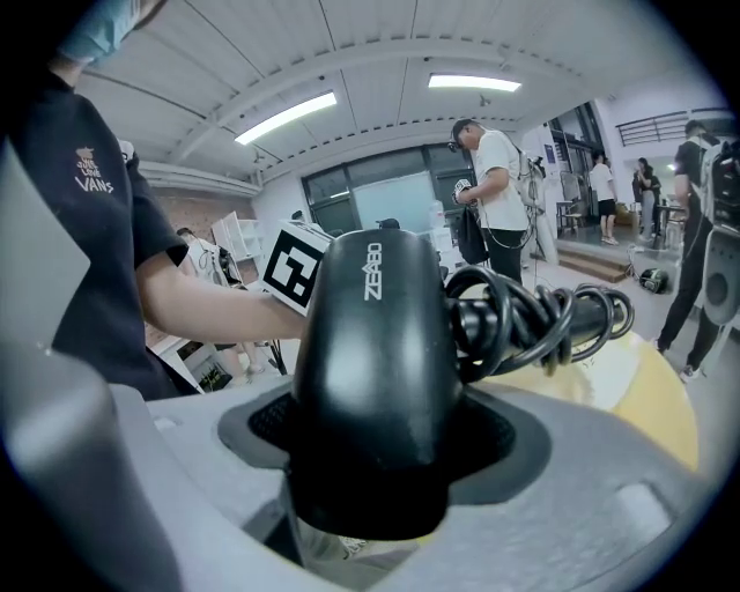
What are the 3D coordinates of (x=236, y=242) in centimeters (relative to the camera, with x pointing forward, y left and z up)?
(231.5, 218.4, 79.4)

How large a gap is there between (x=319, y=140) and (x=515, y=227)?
334.3 centimetres

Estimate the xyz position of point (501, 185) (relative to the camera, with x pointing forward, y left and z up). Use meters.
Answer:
(0.838, -0.784, 0.656)

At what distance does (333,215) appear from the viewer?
3.52 meters

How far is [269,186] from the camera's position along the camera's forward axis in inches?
120.06

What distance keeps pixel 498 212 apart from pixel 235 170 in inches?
159.08

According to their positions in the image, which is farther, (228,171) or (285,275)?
(228,171)

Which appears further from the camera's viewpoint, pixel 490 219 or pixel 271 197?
pixel 271 197

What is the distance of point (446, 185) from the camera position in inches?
123.66

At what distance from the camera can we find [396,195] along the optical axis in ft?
10.90

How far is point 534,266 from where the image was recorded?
7.874ft

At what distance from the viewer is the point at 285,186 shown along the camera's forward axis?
10.070 ft

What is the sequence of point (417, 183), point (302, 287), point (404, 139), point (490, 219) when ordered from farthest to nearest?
point (417, 183), point (404, 139), point (490, 219), point (302, 287)

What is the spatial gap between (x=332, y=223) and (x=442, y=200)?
2370 millimetres

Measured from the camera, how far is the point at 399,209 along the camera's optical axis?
134.05 inches

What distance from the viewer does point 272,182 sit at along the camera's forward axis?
302.1 cm

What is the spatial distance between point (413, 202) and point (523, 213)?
2.80m
